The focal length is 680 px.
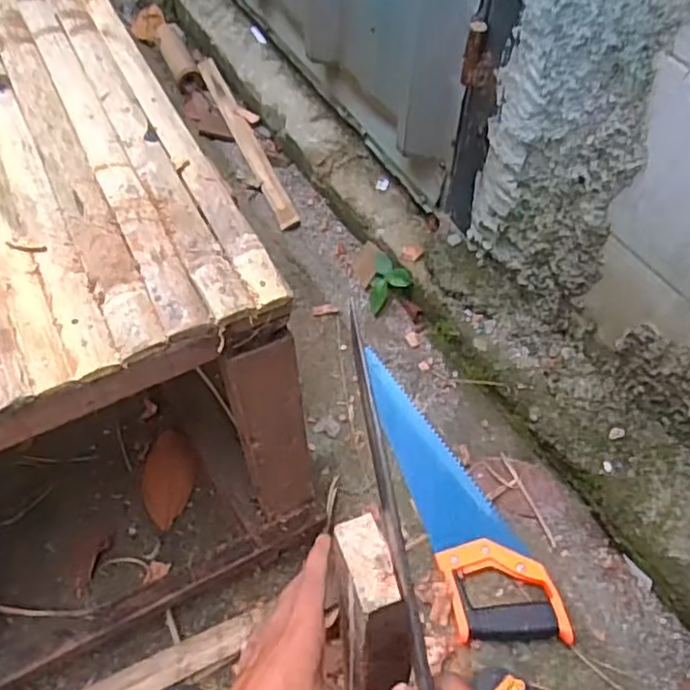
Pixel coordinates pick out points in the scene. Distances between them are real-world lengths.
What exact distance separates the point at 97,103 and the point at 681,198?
1.761 feet

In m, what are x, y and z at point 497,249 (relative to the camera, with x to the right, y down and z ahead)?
(0.203, -0.127, 0.907)

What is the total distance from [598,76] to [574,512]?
1.637 feet

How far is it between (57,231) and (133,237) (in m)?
0.058

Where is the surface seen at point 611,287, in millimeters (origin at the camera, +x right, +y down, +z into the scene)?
(302, -65, 773)

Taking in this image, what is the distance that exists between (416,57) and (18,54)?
1.564 feet

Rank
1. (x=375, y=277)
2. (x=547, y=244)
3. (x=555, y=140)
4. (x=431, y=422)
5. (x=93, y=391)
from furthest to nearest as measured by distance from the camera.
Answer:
1. (x=375, y=277)
2. (x=431, y=422)
3. (x=547, y=244)
4. (x=555, y=140)
5. (x=93, y=391)

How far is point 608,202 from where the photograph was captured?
0.718 metres

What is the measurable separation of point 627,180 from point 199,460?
23.22 inches

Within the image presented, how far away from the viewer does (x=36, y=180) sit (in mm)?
526

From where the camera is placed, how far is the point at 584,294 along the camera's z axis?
815mm

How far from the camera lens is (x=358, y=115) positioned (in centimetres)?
108.1

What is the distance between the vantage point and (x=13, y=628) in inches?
29.29

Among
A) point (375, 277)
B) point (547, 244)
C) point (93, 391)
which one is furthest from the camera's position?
point (375, 277)

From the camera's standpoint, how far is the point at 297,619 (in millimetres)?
432

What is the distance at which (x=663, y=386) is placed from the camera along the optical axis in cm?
76.4

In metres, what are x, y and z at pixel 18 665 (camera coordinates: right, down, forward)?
(-0.308, 0.303, 0.643)

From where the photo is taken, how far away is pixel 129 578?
2.542 feet

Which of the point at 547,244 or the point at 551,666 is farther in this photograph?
the point at 547,244

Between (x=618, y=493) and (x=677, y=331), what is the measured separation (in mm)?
206

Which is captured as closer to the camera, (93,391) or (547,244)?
(93,391)

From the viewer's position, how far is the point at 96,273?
471 mm

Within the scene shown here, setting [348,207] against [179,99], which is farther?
[179,99]
